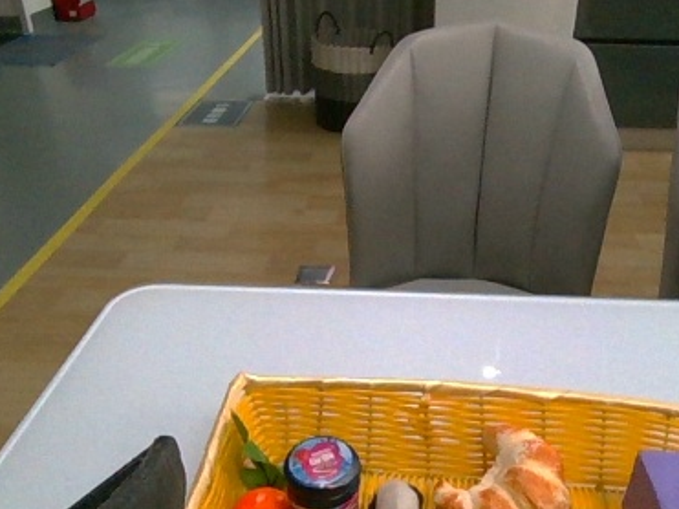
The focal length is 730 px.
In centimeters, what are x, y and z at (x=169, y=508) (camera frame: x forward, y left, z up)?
(9.5, 2.2, -3.3)

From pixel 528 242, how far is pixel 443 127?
0.223 m

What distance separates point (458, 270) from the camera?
1225 mm

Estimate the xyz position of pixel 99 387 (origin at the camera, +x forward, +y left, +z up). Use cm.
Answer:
(69.1, 22.2, -12.4)

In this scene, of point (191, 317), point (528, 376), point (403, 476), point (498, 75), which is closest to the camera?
point (403, 476)

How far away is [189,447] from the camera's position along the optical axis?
1.981ft

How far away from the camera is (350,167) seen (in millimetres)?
1118

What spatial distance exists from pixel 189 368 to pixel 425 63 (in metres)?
0.611

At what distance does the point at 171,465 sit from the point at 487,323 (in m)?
0.692

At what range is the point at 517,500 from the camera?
0.457m

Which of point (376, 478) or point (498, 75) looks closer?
point (376, 478)

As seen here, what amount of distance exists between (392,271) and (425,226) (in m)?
0.100

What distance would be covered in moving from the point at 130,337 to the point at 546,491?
469 millimetres

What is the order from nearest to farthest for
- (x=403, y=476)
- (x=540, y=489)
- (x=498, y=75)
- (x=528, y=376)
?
1. (x=540, y=489)
2. (x=403, y=476)
3. (x=528, y=376)
4. (x=498, y=75)

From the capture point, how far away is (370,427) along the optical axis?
53.6cm

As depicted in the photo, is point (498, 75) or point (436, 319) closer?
point (436, 319)

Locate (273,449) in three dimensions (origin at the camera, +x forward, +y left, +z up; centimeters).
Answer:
(53.6, 4.8, -14.4)

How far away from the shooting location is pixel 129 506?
0.276ft

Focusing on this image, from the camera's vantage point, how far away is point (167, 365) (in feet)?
2.353

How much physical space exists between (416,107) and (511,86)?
0.144m

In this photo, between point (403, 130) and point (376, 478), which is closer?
point (376, 478)

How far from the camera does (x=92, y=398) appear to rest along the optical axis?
674 mm

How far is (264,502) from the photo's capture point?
1.530 ft
